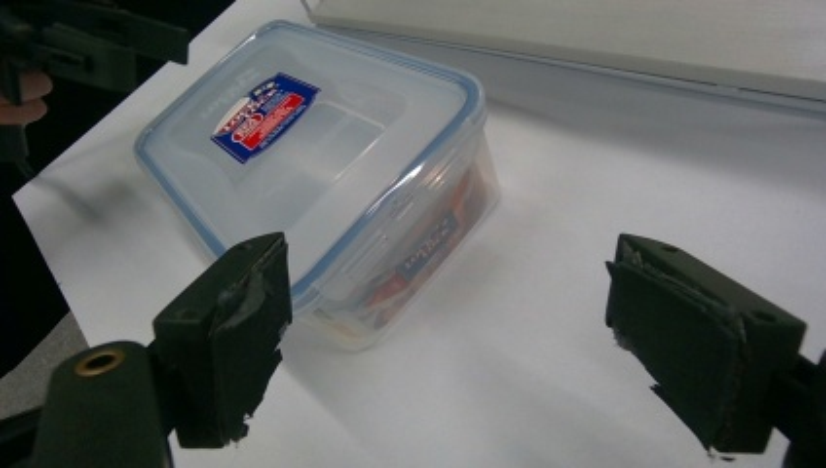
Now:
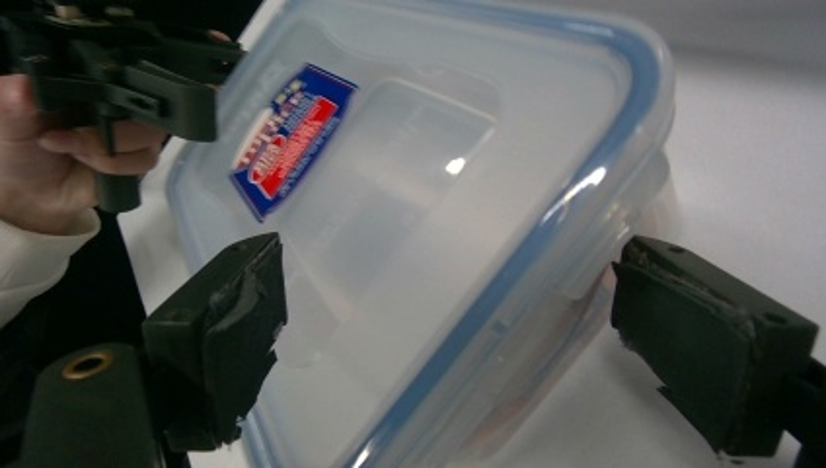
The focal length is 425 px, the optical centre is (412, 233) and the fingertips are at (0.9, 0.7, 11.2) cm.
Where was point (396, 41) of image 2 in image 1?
[343, 65]
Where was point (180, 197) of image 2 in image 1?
[150, 155]
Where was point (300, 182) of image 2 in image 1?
[275, 141]
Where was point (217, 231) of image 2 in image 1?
[201, 175]
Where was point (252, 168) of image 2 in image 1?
[233, 133]
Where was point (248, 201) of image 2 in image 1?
[231, 153]
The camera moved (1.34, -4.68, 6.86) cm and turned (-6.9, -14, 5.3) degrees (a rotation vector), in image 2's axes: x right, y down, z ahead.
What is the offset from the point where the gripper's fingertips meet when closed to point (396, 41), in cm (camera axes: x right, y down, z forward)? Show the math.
Match in image 1: (343, 65)
Lens distortion: small
Corrected for the turn = (343, 65) rotated by (6.9, 14, -5.3) degrees = (428, 8)
Parallax in y = 8 - 41 = -33 px
Pixels from centre = 8 - 233 = -225 px
Depth = (focal length * move down - pixels from centre * move ahead) / parallax = (425 * (-4.68) - (-225) * 6.86) / (-33) = (-1989 - (-1543.5)) / (-33) = -445.5 / (-33) = 13.5 cm
Right of the camera = (x - centre x) * depth / focal length = (396 - 412) * 13.5 / 425 = -0.5 cm
Down from the camera = (y - centre y) * depth / focal length = (41 - 233) * 13.5 / 425 = -6.1 cm
From the fingertips = (right, down, depth) - fingertips = (-0.5, -6.1, 13.5) - (0.9, 0.7, 11.2) = (-1.4, -6.8, 2.3) cm
If I closed now, would that point be between the fingertips? no
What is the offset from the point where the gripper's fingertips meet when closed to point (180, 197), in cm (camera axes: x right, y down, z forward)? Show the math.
Match in image 1: (150, 155)
Lens distortion: small
Corrected for the turn = (150, 155) rotated by (6.9, 14, -5.3) degrees = (265, 130)
Parallax in x = 265 - 180 = 85 px
Pixels from centre = 265 - 412 = -147 px
Depth = (focal length * move right - pixels from centre * move ahead) / parallax = (425 * 1.34 - (-147) * 6.86) / 85 = (569.5 - (-1008.42)) / 85 = 1577.92 / 85 = 18.6 cm
Right of the camera = (x - centre x) * depth / focal length = (180 - 412) * 18.6 / 425 = -10.2 cm
Down from the camera = (y - centre y) * depth / focal length = (197 - 233) * 18.6 / 425 = -1.6 cm
From the fingertips = (right, down, depth) - fingertips = (-10.2, -1.6, 18.6) - (0.9, 0.7, 11.2) = (-11.1, -2.3, 7.4) cm
If I closed now, would that point be between the fingertips? no
